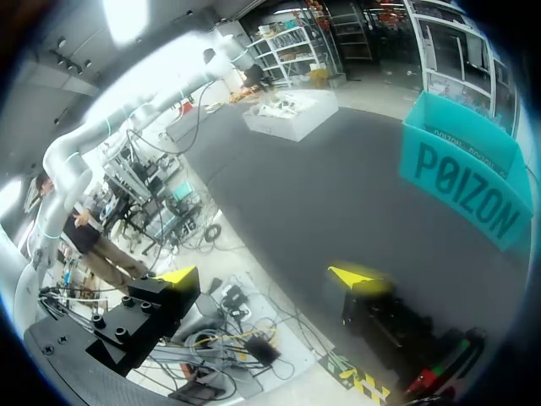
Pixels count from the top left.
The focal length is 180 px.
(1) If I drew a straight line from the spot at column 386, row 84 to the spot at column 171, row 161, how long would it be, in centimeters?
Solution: Approx. 485.3 centimeters.
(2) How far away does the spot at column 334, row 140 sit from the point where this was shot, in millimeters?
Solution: Approx. 556 millimeters.
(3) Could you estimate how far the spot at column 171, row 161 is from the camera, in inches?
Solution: Approx. 142.8 inches.
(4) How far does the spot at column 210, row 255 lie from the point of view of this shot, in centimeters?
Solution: Approx. 152.5 centimeters.
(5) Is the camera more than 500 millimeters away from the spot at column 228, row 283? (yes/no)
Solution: Yes.
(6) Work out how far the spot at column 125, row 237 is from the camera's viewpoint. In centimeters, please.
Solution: Approx. 240.4 centimeters.
